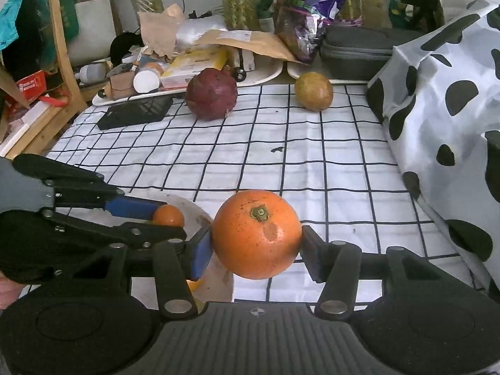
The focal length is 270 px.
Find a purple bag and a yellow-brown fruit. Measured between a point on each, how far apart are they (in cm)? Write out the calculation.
Purple bag: at (317, 9), depth ~ 39.7 cm
Yellow-brown fruit: at (314, 91), depth ~ 34.2 cm
Gap across the image ~ 17.7 cm
Depth gap = 39.7 - 34.2 = 5.5 cm
Distance = sqrt(gap across the image**2 + depth gap**2) = sqrt(17.7**2 + 5.5**2) = 18.5 cm
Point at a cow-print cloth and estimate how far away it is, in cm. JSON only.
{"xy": [473, 104], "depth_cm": 22.4}
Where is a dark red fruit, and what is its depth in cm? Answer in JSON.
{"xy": [211, 94], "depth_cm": 34.7}
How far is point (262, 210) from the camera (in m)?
0.120
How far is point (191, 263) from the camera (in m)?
0.092
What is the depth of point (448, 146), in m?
0.226
